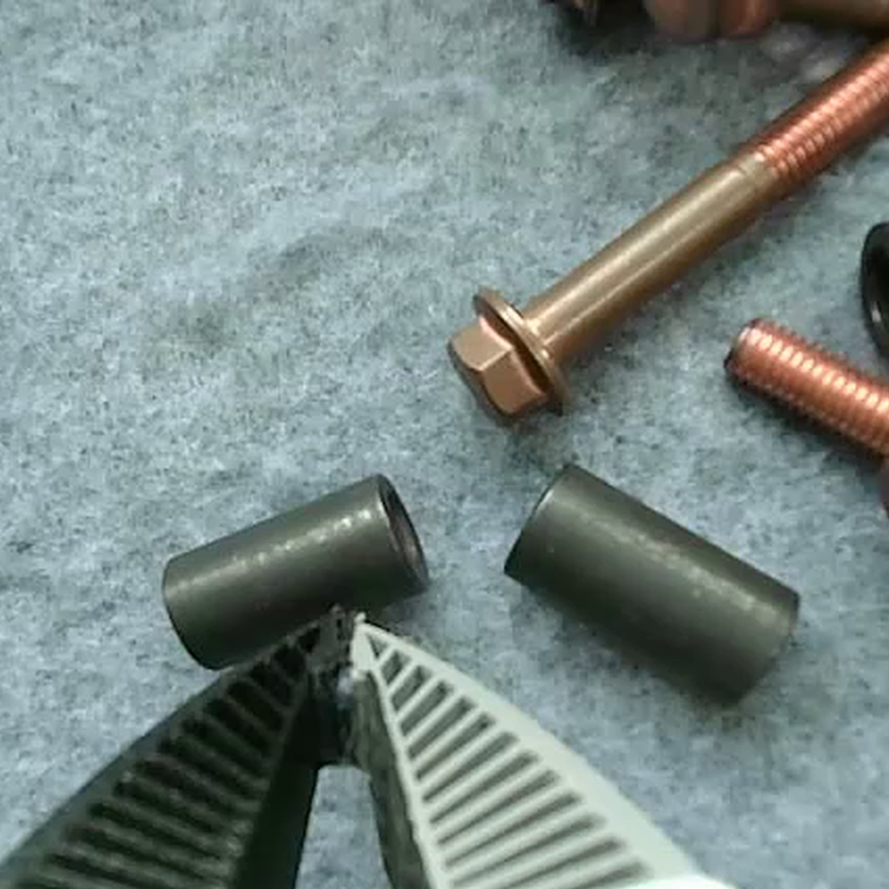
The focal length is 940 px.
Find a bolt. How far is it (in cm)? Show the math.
Location: (693, 222)
Edge pixels: (473, 387), (876, 44)
Size in the image = √((876 − 473)² + (387 − 44)²) = 529 px
Real size ≈ 7.3 cm
Distance = focal length × real size / size in the image = 940 × 7.3 / 529 = 13.0 cm
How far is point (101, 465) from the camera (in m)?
0.153
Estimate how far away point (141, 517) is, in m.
0.150
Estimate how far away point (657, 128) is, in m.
0.139
